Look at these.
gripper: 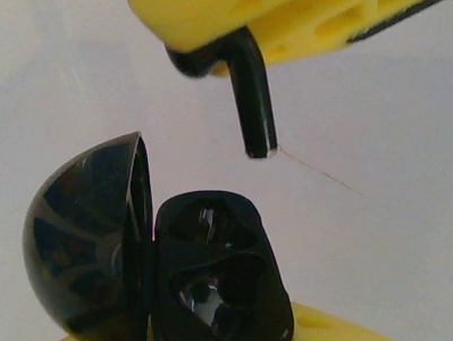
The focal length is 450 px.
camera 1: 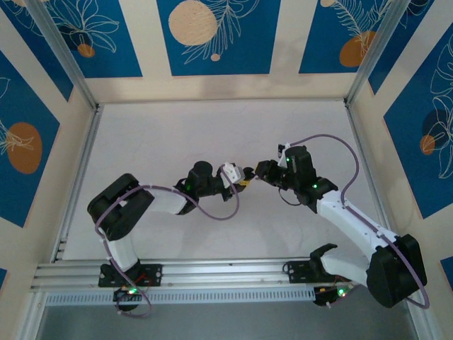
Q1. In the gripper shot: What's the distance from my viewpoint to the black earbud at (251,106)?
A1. 3.0 in

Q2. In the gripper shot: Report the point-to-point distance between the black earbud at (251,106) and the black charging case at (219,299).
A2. 1.3 in

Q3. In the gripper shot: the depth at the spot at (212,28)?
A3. 2.6 in

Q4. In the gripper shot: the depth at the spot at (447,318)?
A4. 8.0 in

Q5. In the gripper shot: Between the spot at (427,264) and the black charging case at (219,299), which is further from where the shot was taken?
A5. the spot at (427,264)

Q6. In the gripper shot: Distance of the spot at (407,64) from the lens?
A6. 14.1 in

